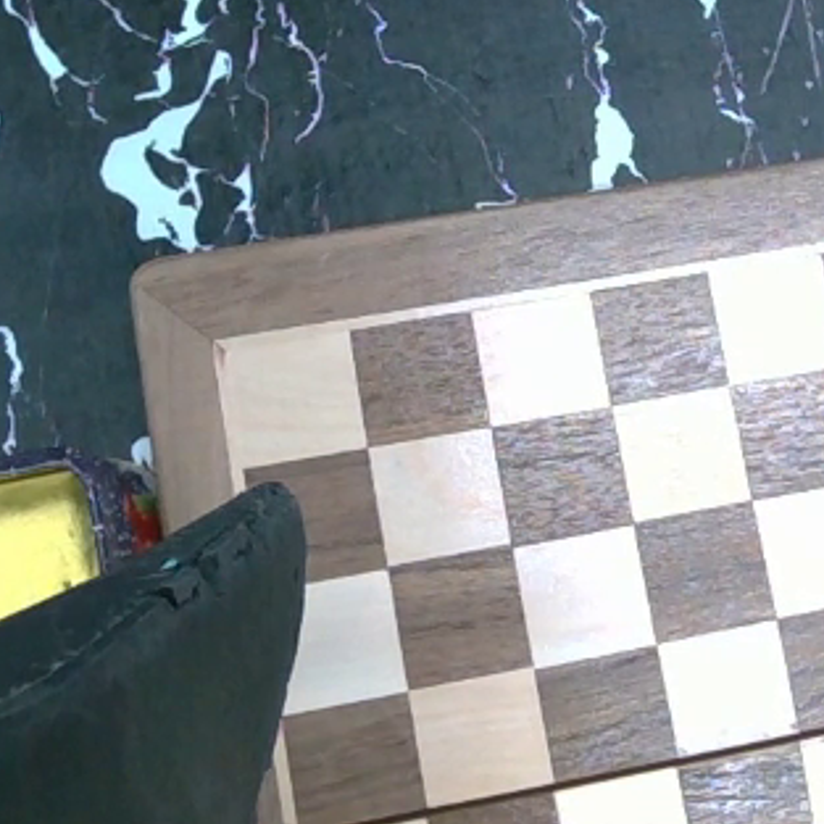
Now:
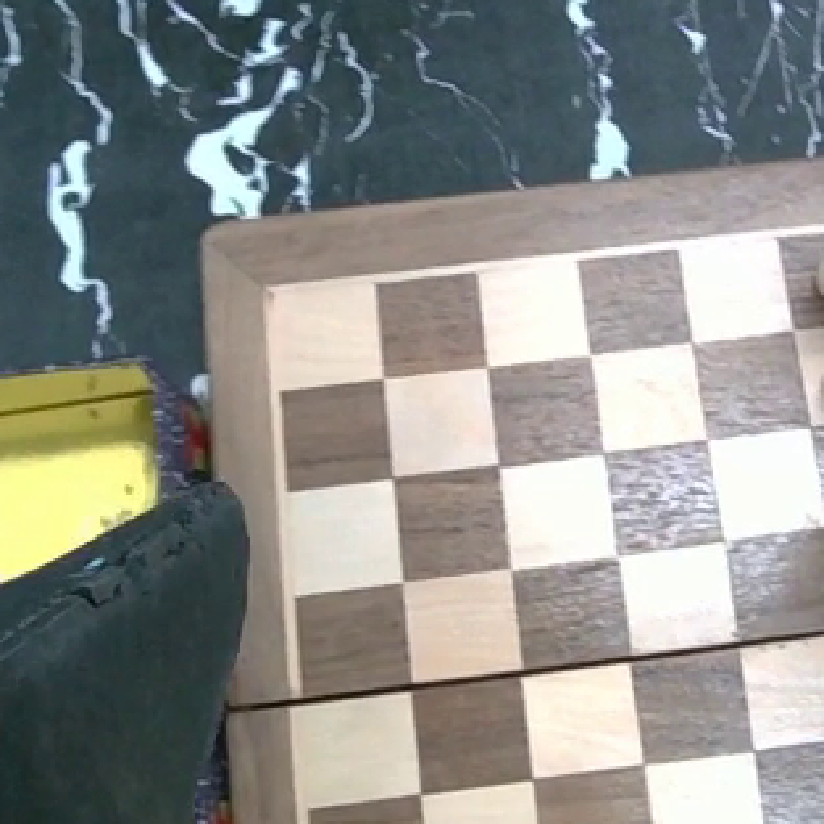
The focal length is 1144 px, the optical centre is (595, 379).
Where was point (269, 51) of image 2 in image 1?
[191, 29]
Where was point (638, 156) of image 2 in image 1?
[646, 148]
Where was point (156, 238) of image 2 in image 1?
[71, 271]
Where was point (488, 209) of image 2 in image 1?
[477, 232]
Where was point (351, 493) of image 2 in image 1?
[337, 589]
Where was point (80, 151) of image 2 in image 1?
out of view
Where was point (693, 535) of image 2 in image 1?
[741, 613]
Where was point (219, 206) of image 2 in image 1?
[147, 229]
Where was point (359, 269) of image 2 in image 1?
[328, 314]
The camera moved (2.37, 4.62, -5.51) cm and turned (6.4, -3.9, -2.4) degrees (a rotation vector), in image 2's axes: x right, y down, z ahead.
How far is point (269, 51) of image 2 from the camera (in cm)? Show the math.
In image 1: (191, 29)
Lens distortion: small
Corrected for the turn = (191, 29) rotated by (-6.4, 3.9, 2.4) degrees = (298, 156)
Disparity in y = 156 - 51 = 105 px
Pixels from centre = 156 - 379 = -223 px
Depth = (focal length × move down - pixels from centre × move ahead) / disparity = (1144 × 4.62 - (-223) × (-5.51)) / 105 = (5285.28 - 1228.73) / 105 = 4056.55 / 105 = 38.6 cm
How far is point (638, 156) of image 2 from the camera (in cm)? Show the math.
In image 1: (646, 148)
Lens distortion: small
Corrected for the turn = (646, 148) rotated by (-6.4, 3.9, 2.4) degrees = (730, 282)
Disparity in y = 282 - 156 = 126 px
Pixels from centre = 282 - 379 = -97 px
Depth = (focal length × move down - pixels from centre × move ahead) / disparity = (1144 × 4.62 - (-97) × (-5.51)) / 126 = (5285.28 - 534.47) / 126 = 4750.81 / 126 = 37.7 cm
